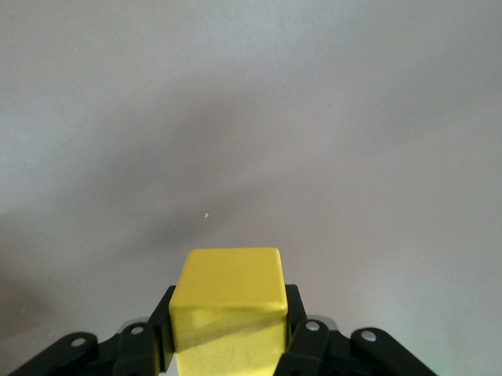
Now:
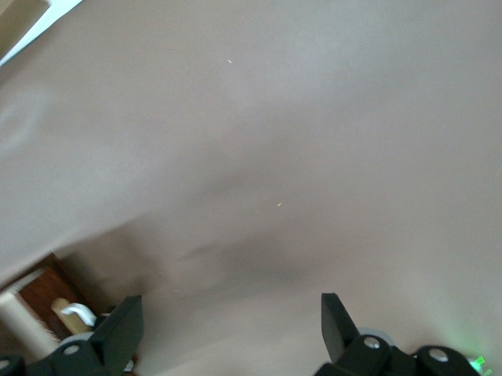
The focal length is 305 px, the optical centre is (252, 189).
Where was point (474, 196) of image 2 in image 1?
[466, 217]
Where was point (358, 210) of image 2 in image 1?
[316, 230]
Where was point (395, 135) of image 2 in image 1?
[379, 126]
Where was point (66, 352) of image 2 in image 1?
on the gripper
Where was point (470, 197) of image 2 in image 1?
[461, 218]
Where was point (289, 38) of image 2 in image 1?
out of view
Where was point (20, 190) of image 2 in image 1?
out of view
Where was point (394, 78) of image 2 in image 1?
[388, 36]
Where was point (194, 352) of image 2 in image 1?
out of view
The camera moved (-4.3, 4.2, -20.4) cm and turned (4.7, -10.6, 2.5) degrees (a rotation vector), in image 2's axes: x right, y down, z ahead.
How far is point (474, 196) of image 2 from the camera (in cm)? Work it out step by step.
In image 1: (466, 217)
Lens distortion: small
Without the rotation = (466, 217) rotated by (-4.7, 10.6, -2.5) degrees = (569, 237)
Disparity in x = 569 - 474 = 95 px
Pixels from centre = 569 - 252 = 317 px
Depth = (focal length × move right - pixels from centre × move ahead) / disparity = (305 × (-4.3) - 317 × (-20.4)) / 95 = (-1311.5 - (-6466.8)) / 95 = 5155.3 / 95 = 54.3 cm
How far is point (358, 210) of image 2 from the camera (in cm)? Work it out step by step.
In image 1: (316, 230)
Lens distortion: small
Without the rotation = (316, 230) rotated by (-4.7, 10.6, -2.5) degrees = (382, 255)
Disparity in y = 255 - 210 = 45 px
Pixels from centre = 255 - 189 = 66 px
Depth = (focal length × move down - pixels from centre × move ahead) / disparity = (305 × 4.2 - 66 × (-20.4)) / 45 = (1281 - (-1346.4)) / 45 = 2627.4 / 45 = 58.4 cm
